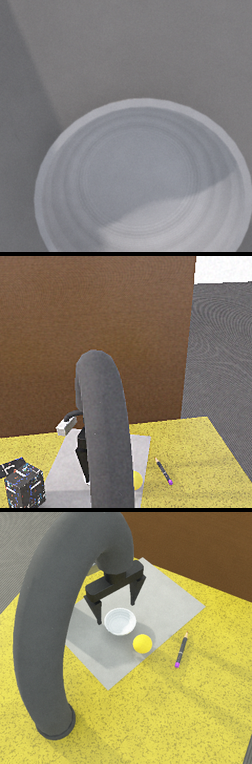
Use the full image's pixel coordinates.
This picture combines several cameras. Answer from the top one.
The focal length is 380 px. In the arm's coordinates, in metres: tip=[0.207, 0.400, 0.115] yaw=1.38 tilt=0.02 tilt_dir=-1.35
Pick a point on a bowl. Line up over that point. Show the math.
Bowl: at (143, 182)
Going straight down, the gripper lands at: (128, 157)
Error right in the picture ≈ 0.007 m
Error up in the picture ≈ -0.013 m
Picture right, in the arm's axes = (cos(yaw), sin(yaw)) = (cos(1.38), sin(1.38)) = (0.190, 0.982)
Picture up, in the arm's axes = (-sin(yaw), cos(yaw)) = (-0.982, 0.190)
Move = error right × picture right + error up × picture up = 0.007 × (0.190, 0.982) + (-0.013) × (-0.982, 0.190) = (0.014, 0.004) m
New position = tip + move = (0.207, 0.400) + (0.014, 0.004) = (0.221, 0.404) m
Distance to move = √(0.014² + 0.004²) = 0.015 m
Already lined up (within 0.02 m)? 0.015 < 0.02, so yes
